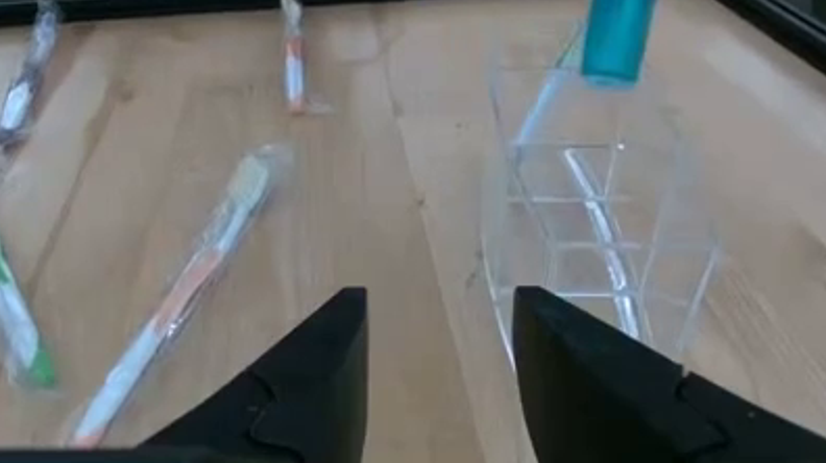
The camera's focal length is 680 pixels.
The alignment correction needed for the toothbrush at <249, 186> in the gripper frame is 78 mm left and 65 mm down.
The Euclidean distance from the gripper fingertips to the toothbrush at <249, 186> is 263 mm.
